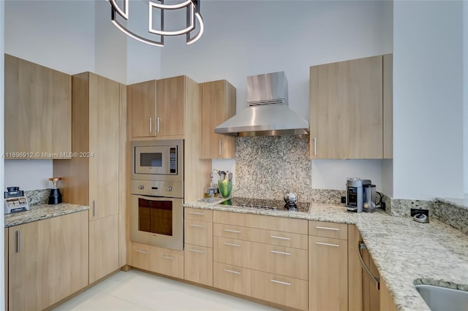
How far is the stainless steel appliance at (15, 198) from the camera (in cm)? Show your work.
Edge pixels: (15, 186), (15, 212)
Actual span ≈ 23.8 cm
Span in the image = 212 − 186 = 26 px
Focal length ≈ 220 px
Depth = focal length × actual span / span in the image = 220 × 23.8 / 26 = 201.4 cm
